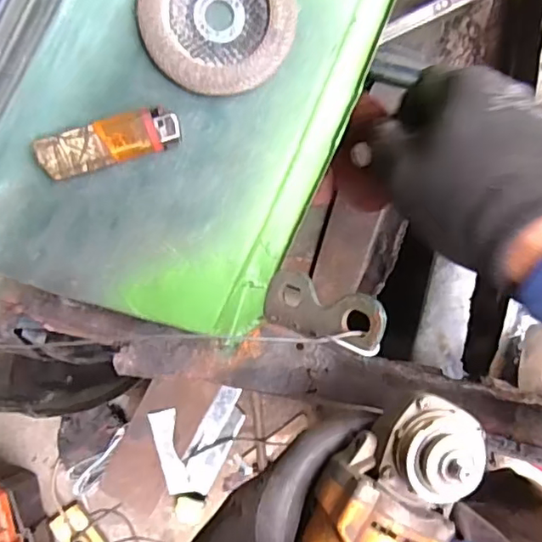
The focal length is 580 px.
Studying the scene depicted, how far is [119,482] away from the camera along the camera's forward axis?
113.8cm

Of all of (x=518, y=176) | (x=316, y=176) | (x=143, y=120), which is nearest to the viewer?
(x=518, y=176)

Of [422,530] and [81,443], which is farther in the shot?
[81,443]

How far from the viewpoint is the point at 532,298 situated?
0.838ft

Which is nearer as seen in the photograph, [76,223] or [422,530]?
[422,530]

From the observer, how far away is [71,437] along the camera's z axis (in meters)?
1.391

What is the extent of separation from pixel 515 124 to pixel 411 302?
0.195 meters

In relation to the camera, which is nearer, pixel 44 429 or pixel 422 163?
pixel 422 163

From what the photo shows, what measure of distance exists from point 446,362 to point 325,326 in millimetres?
206

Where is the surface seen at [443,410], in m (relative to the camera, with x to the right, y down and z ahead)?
(0.088, 0.072, 0.285)

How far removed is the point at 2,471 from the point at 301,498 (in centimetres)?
133.7

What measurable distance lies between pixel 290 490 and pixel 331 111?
0.226 m

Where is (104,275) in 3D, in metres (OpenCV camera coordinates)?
(-0.098, 0.004, 0.348)

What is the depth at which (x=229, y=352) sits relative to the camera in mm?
379

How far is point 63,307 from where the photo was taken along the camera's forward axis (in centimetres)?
37.5

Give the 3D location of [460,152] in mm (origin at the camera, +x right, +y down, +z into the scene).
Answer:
(92, -57, 278)

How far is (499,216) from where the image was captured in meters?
0.261

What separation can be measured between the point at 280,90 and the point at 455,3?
0.172m

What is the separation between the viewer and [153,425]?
111.9 cm

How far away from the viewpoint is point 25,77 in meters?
0.329

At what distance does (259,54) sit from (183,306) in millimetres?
148

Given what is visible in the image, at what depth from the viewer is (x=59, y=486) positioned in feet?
4.575

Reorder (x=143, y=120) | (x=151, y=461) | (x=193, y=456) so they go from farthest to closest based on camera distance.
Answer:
(x=193, y=456) → (x=151, y=461) → (x=143, y=120)
